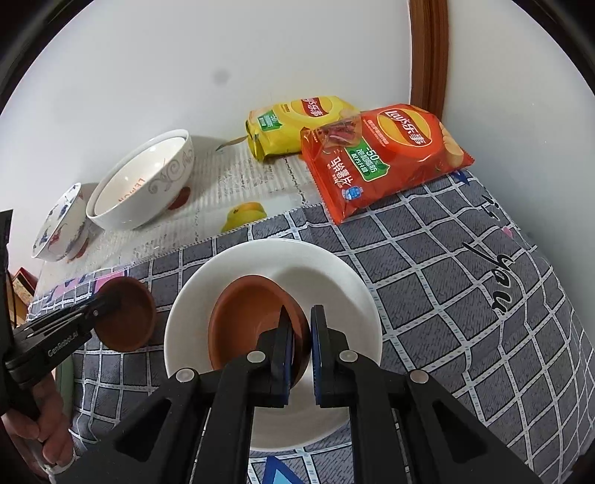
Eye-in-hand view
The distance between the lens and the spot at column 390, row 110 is 216 millimeters.
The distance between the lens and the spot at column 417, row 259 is 178 millimeters.
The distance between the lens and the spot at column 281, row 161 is 294 millimeters.
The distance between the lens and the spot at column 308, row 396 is 116 millimeters.
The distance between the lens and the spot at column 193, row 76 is 257 millimeters.
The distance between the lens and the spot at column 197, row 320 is 132 millimeters.
